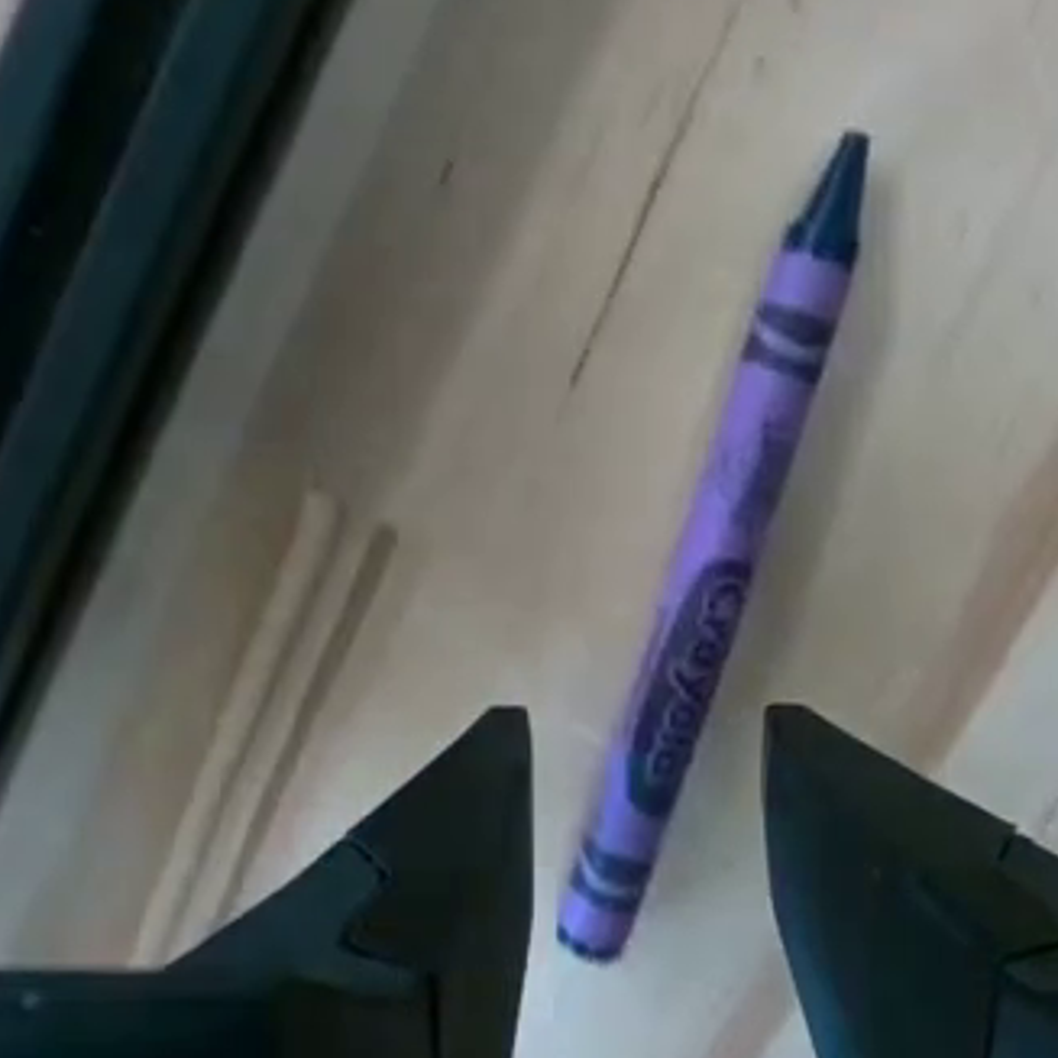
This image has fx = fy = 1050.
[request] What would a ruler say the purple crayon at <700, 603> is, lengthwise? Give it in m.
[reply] It measures roughly 0.093 m.
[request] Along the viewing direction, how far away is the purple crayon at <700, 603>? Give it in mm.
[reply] 113 mm, roughly.
